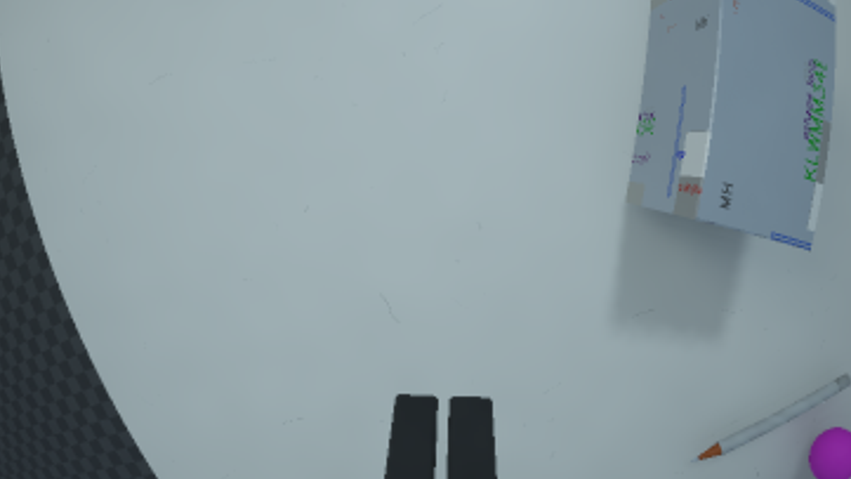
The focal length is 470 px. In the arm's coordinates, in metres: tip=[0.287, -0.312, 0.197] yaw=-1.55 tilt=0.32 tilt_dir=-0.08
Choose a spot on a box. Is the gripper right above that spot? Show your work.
Box: at (736, 93)
Where the gripper would land: (438, 273)
Offset right in the image ≈ 0.107 m
Offset up in the image ≈ 0.090 m
Image right, in the arm's axes = (cos(yaw), sin(yaw)) = (cos(-1.55), sin(-1.55)) = (0.021, -1.000)
Image up, in the arm's axes = (-sin(yaw), cos(yaw)) = (1.000, 0.021)
Move = offset right × image right + offset up × image up = 0.107 × (0.021, -1.000) + 0.090 × (1.000, 0.021) = (0.092, -0.105) m
New position = tip + move = (0.287, -0.312) + (0.092, -0.105) = (0.379, -0.417) m
Distance to move = √(0.092² + (-0.105)²) = 0.140 m
Lined up (within 0.02 m)? 0.140 ≥ 0.02, so no
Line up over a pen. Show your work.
Pen: at (776, 418)
Where the gripper would land: (438, 273)
Offset right in the image ≈ 0.224 m
Offset up in the image ≈ -0.087 m
Image right, in the arm's axes = (cos(yaw), sin(yaw)) = (cos(-1.55), sin(-1.55)) = (0.021, -1.000)
Image up, in the arm's axes = (-sin(yaw), cos(yaw)) = (1.000, 0.021)
Move = offset right × image right + offset up × image up = 0.224 × (0.021, -1.000) + (-0.087) × (1.000, 0.021) = (-0.082, -0.226) m
New position = tip + move = (0.287, -0.312) + (-0.082, -0.226) = (0.205, -0.538) m
Distance to move = √((-0.082)² + (-0.226)²) = 0.240 m
Lined up before moving (within 0.02 m)? 0.240 ≥ 0.02, so no
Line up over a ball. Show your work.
Ball: at (835, 456)
Where the gripper would land: (438, 273)
Offset right in the image ≈ 0.276 m
Offset up in the image ≈ -0.109 m
Image right, in the arm's axes = (cos(yaw), sin(yaw)) = (cos(-1.55), sin(-1.55)) = (0.021, -1.000)
Image up, in the arm's axes = (-sin(yaw), cos(yaw)) = (1.000, 0.021)
Move = offset right × image right + offset up × image up = 0.276 × (0.021, -1.000) + (-0.109) × (1.000, 0.021) = (-0.103, -0.278) m
New position = tip + move = (0.287, -0.312) + (-0.103, -0.278) = (0.184, -0.590) m
Distance to move = √((-0.103)² + (-0.278)²) = 0.296 m
Lined up before moving (within 0.02 m)? 0.296 ≥ 0.02, so no
